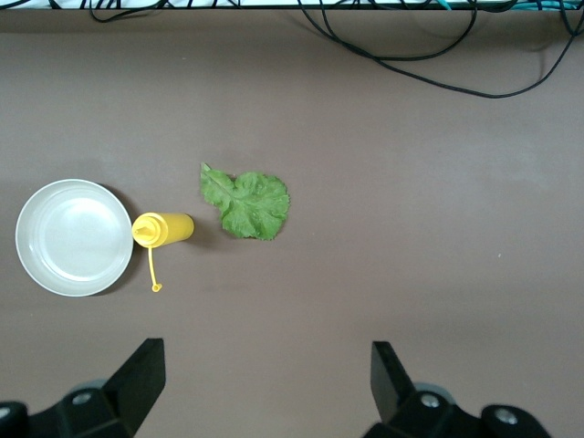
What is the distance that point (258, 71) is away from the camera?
0.60 meters

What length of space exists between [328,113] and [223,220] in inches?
10.08

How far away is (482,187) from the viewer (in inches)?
23.92

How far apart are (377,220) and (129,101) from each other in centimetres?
47.5

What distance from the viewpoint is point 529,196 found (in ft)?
1.99

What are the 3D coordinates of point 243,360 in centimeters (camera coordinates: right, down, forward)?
(-9.0, 24.6, 61.7)

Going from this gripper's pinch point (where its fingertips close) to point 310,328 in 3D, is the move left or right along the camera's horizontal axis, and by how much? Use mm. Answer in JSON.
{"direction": "right", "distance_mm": 39}

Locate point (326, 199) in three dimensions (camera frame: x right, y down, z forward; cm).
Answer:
(5.5, -3.6, 61.0)

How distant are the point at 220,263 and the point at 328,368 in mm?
263

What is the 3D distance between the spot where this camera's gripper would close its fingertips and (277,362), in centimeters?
49.2

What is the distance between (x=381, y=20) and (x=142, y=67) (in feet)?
1.37

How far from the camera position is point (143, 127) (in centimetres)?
60.6

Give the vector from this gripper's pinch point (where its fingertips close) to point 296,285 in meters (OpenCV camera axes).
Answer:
(0.014, 0.052, 0.449)

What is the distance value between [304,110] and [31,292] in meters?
0.57

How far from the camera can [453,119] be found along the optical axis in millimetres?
605

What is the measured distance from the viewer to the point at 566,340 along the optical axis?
0.61 m

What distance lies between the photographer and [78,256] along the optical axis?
1.988ft

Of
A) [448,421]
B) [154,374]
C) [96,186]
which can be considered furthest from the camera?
[96,186]

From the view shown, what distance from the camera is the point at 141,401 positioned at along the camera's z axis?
0.416 ft

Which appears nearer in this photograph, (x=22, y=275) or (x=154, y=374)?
(x=154, y=374)

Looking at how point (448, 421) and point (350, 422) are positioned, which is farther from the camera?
point (350, 422)

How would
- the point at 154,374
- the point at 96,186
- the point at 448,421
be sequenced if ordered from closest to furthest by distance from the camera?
the point at 448,421
the point at 154,374
the point at 96,186

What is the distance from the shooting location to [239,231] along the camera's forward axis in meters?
0.60

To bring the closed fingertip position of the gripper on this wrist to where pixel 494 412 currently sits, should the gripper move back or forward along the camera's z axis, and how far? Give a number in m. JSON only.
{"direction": "back", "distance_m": 0.066}

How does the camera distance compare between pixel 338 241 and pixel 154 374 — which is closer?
pixel 154 374

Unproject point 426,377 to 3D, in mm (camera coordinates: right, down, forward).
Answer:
(232, 275, 616)
